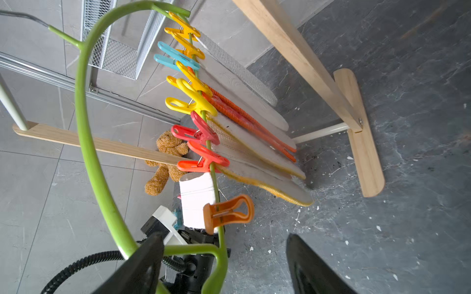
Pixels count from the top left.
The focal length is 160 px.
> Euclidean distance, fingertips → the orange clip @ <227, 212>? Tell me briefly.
5.4 cm.
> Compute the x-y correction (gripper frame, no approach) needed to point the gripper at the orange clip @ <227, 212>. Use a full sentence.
Move the gripper 0.1 cm to the left and 2.8 cm down.
